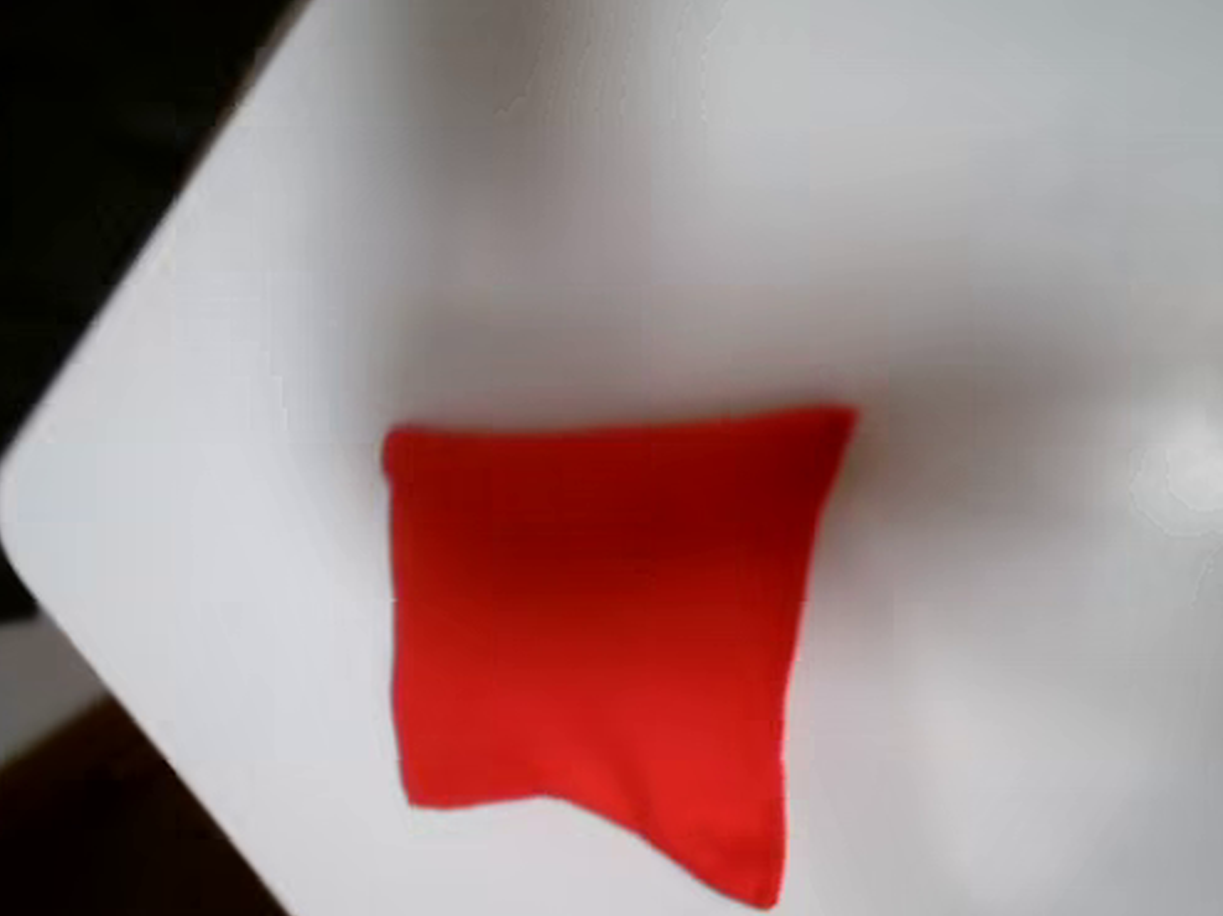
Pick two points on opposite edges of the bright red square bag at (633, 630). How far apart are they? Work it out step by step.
Actual size: about 10.7 cm
Endpoints: (393, 593), (792, 656)
Size in pixels = sqrt((792 - 393)^2 + (656 - 593)^2) = 404 px
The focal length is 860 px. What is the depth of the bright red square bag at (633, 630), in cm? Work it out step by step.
Depth = focal length * actual size / size in pixels = 860 * 10.7 / 404 = 22.8 cm
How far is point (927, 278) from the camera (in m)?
0.17
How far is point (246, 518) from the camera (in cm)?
25.6
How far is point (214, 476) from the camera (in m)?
0.26
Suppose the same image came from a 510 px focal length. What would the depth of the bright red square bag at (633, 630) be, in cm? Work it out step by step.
Depth = focal length * actual size / size in pixels = 510 * 10.7 / 404 = 13.5 cm
